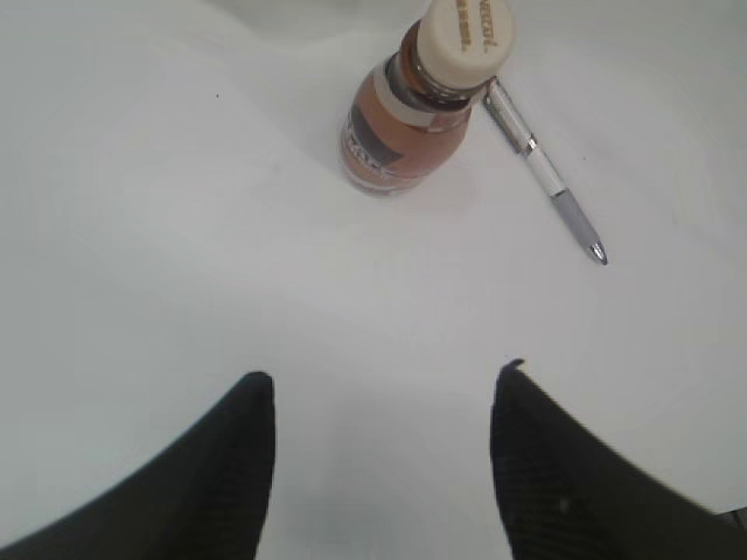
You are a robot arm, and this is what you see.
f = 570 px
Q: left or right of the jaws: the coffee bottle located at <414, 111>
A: right
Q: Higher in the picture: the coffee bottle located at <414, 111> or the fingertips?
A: the coffee bottle located at <414, 111>
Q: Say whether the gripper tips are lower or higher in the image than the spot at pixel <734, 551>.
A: higher
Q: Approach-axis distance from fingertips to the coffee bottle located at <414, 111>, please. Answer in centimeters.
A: ~14 cm
